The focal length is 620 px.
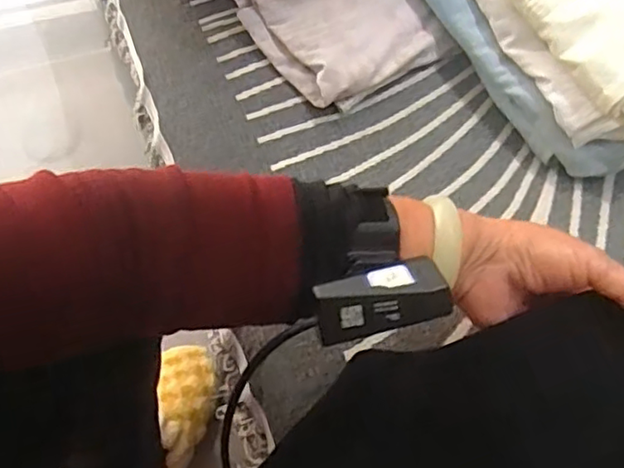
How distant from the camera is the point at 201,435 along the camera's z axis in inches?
30.49

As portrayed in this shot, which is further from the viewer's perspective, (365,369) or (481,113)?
(481,113)

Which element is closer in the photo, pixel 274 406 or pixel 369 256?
pixel 369 256

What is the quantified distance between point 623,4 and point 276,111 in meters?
0.311

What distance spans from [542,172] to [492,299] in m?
0.227

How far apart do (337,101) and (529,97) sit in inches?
6.83

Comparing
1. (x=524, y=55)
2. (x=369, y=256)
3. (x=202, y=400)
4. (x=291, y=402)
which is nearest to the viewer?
(x=369, y=256)

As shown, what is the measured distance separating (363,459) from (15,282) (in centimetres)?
23.9

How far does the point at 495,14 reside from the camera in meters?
0.558

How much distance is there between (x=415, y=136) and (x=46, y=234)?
37.1cm

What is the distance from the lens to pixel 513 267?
1.223ft

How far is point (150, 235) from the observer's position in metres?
0.317

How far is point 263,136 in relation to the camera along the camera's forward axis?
1.877 feet

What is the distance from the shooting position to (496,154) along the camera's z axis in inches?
22.39

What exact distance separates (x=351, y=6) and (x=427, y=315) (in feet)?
1.274

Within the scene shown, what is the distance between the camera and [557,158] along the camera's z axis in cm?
54.5

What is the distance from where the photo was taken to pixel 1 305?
0.281 m

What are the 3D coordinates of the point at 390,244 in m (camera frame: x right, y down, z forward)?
(0.045, 0.005, 0.357)

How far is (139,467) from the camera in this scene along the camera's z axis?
62.0 cm

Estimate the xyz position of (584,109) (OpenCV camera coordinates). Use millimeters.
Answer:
(225, -103, 501)

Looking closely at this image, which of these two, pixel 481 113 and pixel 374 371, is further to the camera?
pixel 481 113

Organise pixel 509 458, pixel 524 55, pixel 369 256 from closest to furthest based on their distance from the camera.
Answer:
1. pixel 369 256
2. pixel 509 458
3. pixel 524 55

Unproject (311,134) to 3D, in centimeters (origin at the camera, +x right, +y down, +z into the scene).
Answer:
(0.0, -9.3, 57.4)
